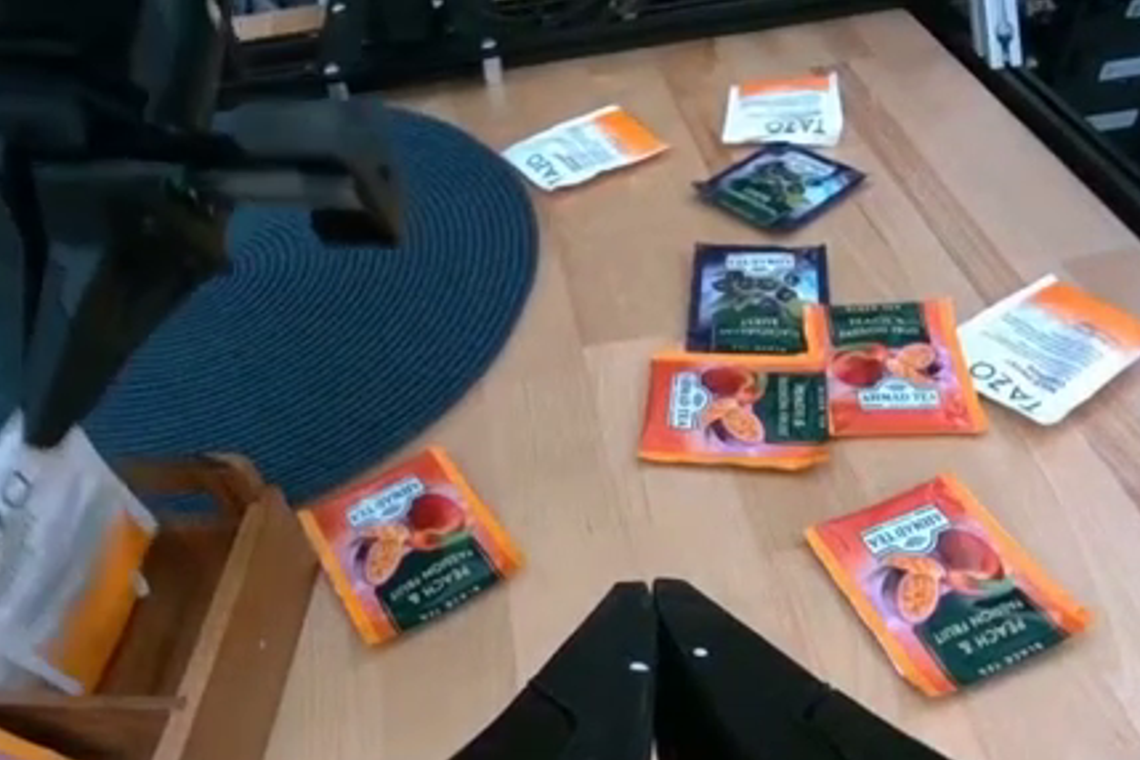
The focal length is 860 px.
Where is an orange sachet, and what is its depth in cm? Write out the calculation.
Pixel: (963, 607)
Edges: (893, 499), (1009, 665)
Apparent size = sqrt((1009 - 893)^2 + (665 - 499)^2) = 203 px
True size: about 7.2 cm
Depth = focal length * true size / apparent size = 860 * 7.2 / 203 = 30.5 cm
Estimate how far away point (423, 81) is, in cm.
60.0
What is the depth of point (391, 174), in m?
0.250
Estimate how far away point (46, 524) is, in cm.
27.2
